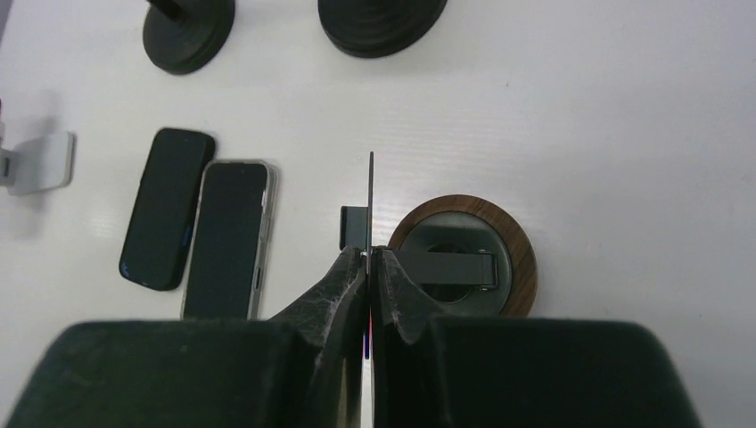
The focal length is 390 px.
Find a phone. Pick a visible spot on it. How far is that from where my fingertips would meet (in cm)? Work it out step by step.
Where the fingertips would meet: pixel (368, 259), depth ≈ 14.9 cm
Phone: pixel (161, 225), depth ≈ 35.4 cm
Ahead = object depth - fingertip depth = 35.4 - 14.9 = 20.5 cm
Right of the fingertips ≈ -19.5 cm
Down from the fingertips ≈ -0.6 cm
Straight-line distance = √(ahead² + right² + down²) = √(20.5² + (-19.5)² + (-0.6)²) = 28.3 cm
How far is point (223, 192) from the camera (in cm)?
33.4
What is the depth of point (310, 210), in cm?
31.0
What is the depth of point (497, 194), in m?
0.259
